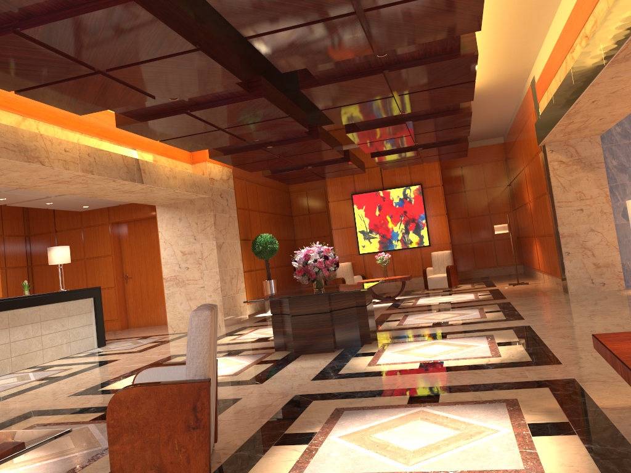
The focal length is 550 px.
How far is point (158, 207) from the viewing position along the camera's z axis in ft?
38.8

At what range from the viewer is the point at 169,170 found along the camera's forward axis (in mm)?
9971

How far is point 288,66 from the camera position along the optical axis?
19.5 feet

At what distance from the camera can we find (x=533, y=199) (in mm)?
12059

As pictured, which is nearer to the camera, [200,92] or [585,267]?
[200,92]

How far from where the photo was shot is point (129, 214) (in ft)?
44.2

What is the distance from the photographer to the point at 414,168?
1514 cm

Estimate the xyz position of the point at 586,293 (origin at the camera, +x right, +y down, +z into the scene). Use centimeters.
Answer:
(473, 137, 951)

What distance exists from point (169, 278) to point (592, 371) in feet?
29.5

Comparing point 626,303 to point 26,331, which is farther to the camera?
point 26,331

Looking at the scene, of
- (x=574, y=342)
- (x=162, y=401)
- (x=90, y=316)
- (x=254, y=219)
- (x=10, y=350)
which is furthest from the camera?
(x=254, y=219)

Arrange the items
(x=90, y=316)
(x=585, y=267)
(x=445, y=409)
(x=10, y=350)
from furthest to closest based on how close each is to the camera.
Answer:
(x=90, y=316) → (x=585, y=267) → (x=10, y=350) → (x=445, y=409)

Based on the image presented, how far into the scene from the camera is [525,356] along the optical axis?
524 cm

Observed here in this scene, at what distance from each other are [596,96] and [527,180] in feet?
19.7

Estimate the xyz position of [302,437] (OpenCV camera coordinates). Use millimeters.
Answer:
(-88, 1487, 3641)

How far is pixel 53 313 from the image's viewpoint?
935 cm

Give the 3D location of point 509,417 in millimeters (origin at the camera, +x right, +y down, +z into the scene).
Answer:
(1256, 1314, 3528)

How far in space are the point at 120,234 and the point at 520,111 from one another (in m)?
10.1

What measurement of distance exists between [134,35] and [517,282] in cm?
1053

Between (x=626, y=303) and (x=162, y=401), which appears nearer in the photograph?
(x=162, y=401)

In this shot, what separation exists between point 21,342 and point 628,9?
29.9ft

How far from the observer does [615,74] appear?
5835mm

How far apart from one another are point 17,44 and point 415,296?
1023 cm
